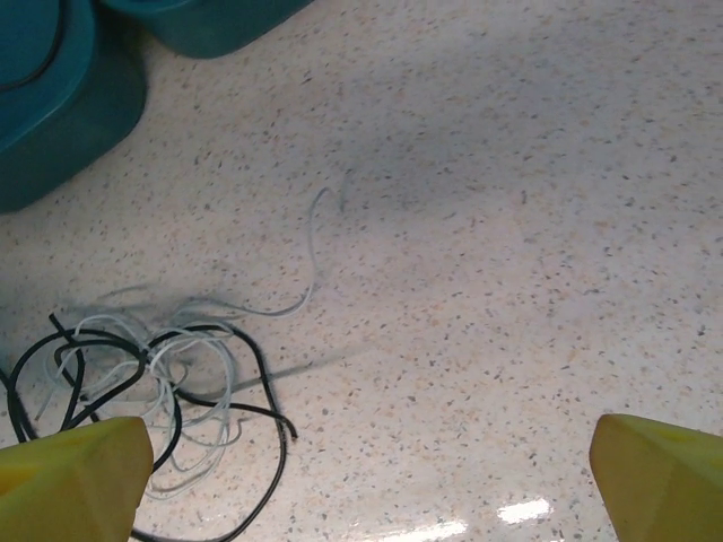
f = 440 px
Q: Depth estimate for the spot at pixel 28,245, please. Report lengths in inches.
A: 11.2 in
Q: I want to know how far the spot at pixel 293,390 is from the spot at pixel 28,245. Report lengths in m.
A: 0.199 m
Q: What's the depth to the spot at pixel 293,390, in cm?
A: 25.7 cm
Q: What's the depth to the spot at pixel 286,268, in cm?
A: 26.6 cm
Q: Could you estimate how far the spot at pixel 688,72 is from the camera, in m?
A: 0.255 m
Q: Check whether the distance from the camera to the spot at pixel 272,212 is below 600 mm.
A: yes
